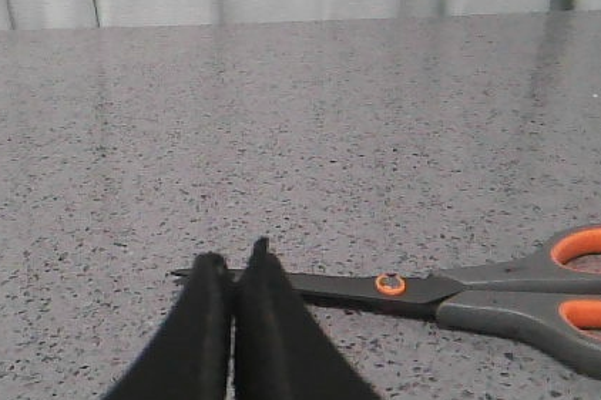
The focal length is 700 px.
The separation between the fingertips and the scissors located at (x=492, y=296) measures 15.6 cm.
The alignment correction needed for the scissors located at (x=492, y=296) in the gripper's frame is 8.9 cm right and 7.5 cm down.
